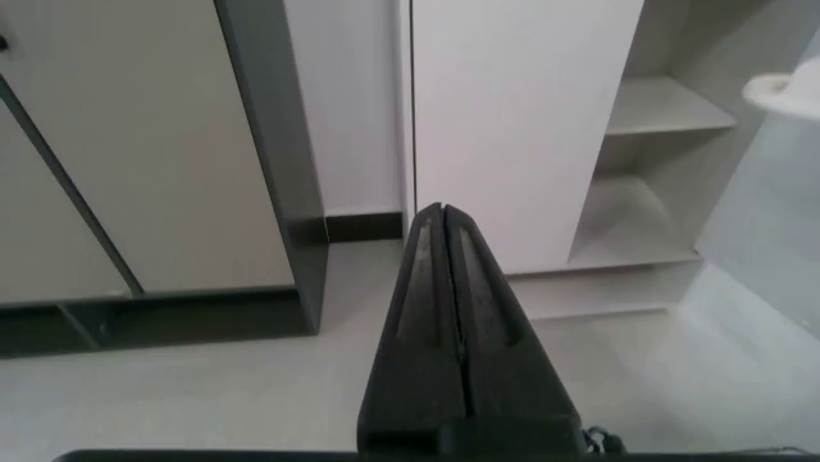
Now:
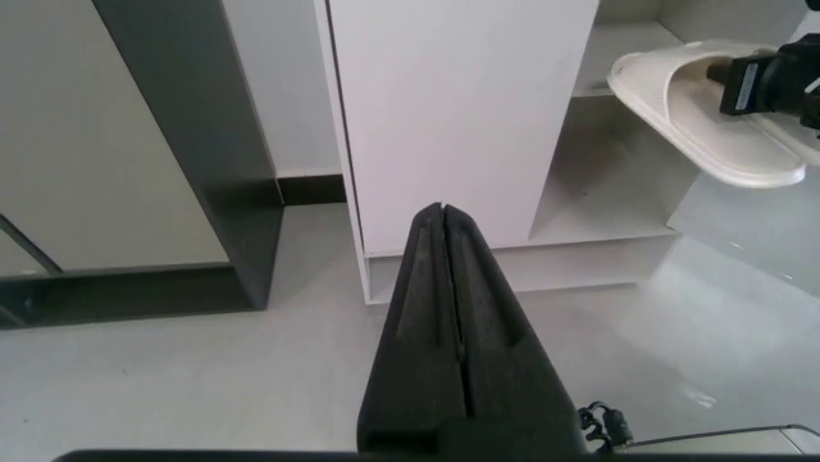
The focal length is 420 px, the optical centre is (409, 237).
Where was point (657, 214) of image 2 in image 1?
[682, 241]
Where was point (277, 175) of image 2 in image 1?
[325, 213]
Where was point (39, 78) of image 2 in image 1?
[170, 119]
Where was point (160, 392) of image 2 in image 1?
[224, 410]
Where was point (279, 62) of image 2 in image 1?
[339, 112]
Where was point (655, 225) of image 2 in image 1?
[680, 250]
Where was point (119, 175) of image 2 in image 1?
[215, 202]
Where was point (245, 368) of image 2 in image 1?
[303, 388]
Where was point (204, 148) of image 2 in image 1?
[283, 181]
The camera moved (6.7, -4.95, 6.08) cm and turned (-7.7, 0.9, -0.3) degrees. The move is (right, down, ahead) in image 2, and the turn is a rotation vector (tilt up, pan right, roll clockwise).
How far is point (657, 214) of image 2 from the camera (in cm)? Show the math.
Match in image 1: (682, 241)
Lens distortion: small
Corrected for the turn = (682, 241) rotated by (7.7, -0.9, 0.3) degrees = (675, 186)
Disparity in y = 186 - 214 = -28 px
Pixels from centre = 186 - 237 = -51 px
Depth = (focal length * move down - pixels from centre * move ahead) / disparity = (420 * (-4.95) - (-51) * 6.08) / (-28) = (-2079 - (-310.08)) / (-28) = -1768.92 / (-28) = 63.2 cm
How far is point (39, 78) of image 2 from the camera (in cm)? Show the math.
Match in image 1: (170, 119)
Lens distortion: small
Corrected for the turn = (170, 119) rotated by (7.7, -0.9, 0.3) degrees = (150, 52)
Disparity in x = 150 - 39 = 111 px
Pixels from centre = 150 - 409 = -259 px
Depth = (focal length * move right - pixels from centre * move ahead) / disparity = (420 * 6.7 - (-259) * 6.08) / 111 = (2814 - (-1574.72)) / 111 = 4388.72 / 111 = 39.5 cm
